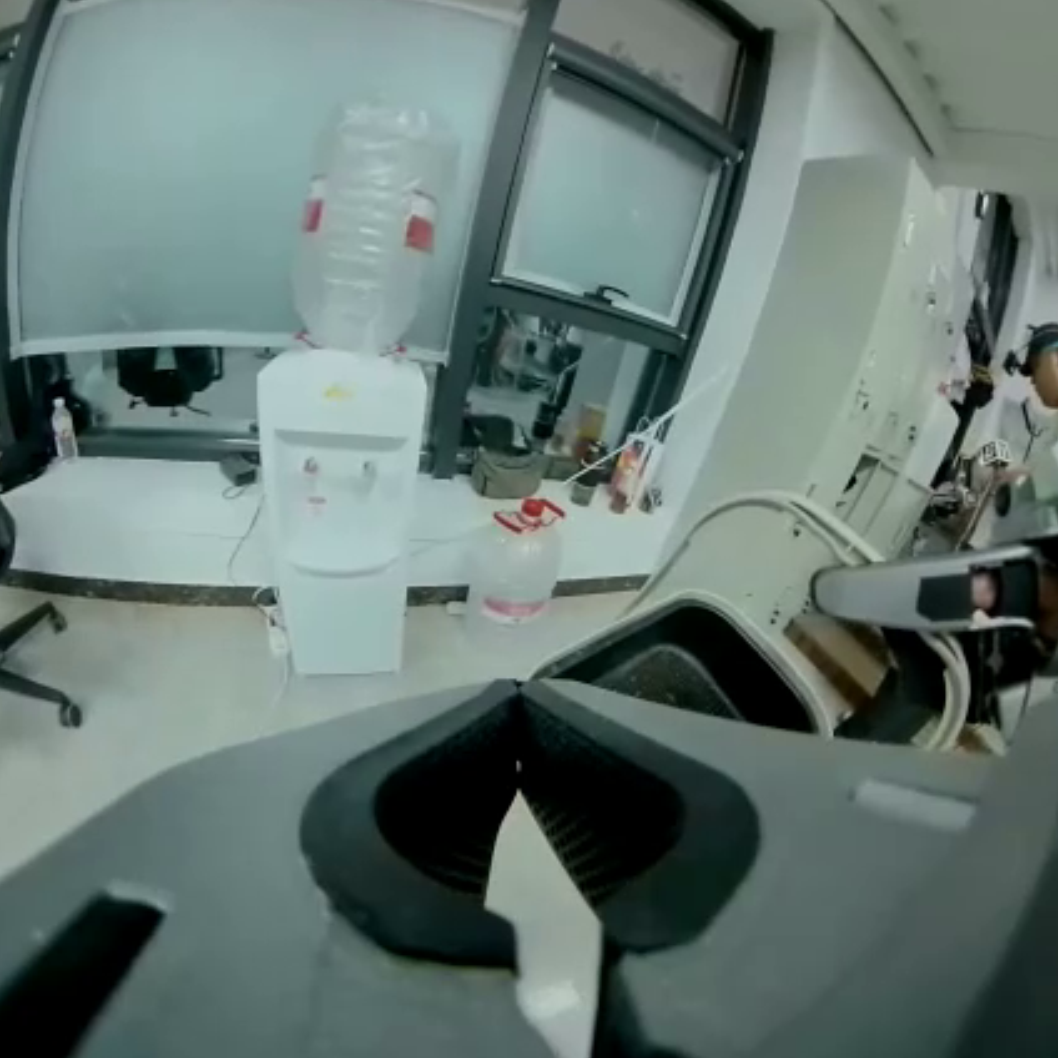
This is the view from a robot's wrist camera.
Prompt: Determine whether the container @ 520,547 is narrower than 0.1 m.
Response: no

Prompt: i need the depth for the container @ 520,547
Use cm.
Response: 104.8 cm

